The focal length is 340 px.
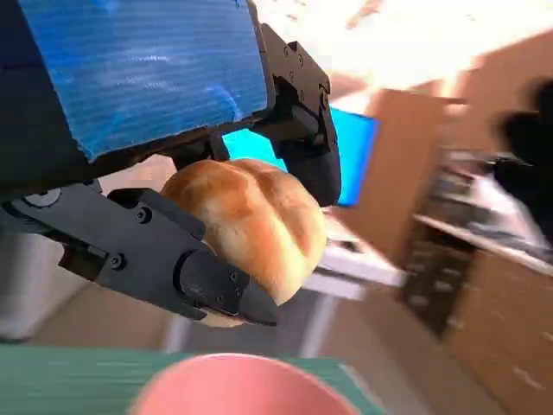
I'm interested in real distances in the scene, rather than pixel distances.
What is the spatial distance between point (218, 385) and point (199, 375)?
0.91 inches

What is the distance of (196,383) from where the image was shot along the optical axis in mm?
290

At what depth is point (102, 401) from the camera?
0.338 meters

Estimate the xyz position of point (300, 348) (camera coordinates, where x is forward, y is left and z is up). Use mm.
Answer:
(1478, -109, -609)

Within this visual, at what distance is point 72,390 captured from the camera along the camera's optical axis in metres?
0.340

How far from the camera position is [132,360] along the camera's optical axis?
40.7 cm

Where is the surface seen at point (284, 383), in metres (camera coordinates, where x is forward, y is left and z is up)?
(0.323, -0.009, -0.166)

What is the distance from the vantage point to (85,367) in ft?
1.229

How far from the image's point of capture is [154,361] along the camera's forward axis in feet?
1.370

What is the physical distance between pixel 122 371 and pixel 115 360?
0.071 ft

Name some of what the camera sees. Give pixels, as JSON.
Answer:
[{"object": "roll", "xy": [251, 220]}]

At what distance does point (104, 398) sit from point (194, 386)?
0.125 metres

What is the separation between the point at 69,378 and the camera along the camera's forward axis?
1.159ft

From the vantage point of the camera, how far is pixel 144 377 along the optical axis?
388 millimetres
